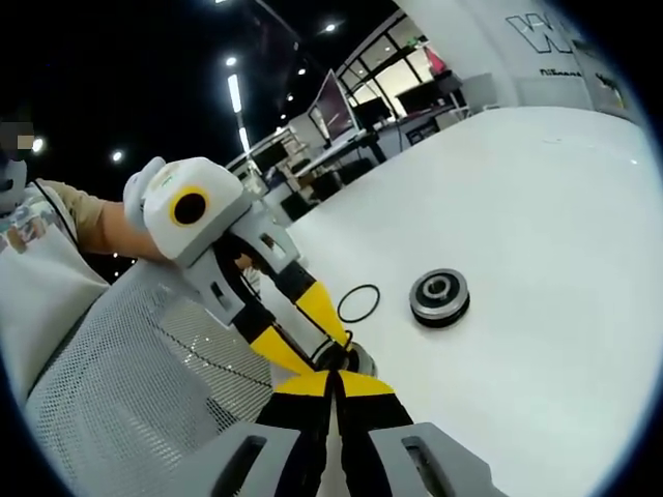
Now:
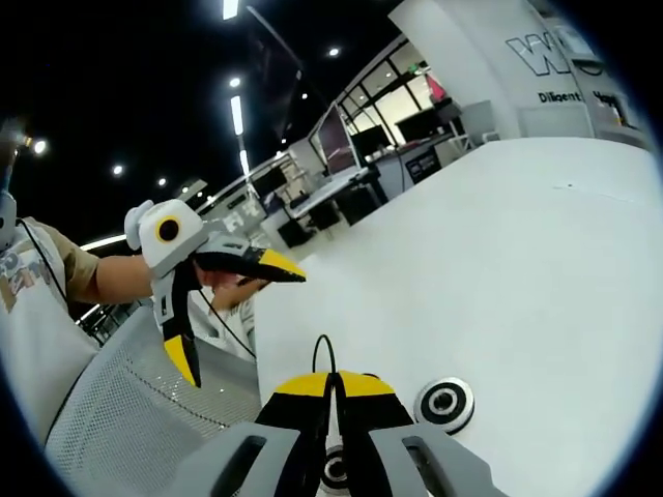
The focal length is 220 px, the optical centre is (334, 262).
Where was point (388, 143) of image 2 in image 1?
[389, 115]
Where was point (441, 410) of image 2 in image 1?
[435, 294]
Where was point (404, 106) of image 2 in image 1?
[404, 79]
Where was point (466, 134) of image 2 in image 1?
[467, 105]
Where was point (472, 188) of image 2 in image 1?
[465, 144]
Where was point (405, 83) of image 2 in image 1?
[405, 56]
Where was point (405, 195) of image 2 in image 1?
[405, 152]
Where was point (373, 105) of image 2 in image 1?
[373, 78]
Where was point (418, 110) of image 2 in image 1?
[418, 82]
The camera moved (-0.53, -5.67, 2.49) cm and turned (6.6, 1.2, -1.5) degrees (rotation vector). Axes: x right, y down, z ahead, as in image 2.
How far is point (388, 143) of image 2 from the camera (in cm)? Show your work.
In image 1: (389, 115)
Lens distortion: too large to triangulate
Depth ≈ 223.1 cm
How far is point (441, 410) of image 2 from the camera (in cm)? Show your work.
In image 1: (435, 294)
Lens distortion: too large to triangulate
Depth ≈ 10.4 cm
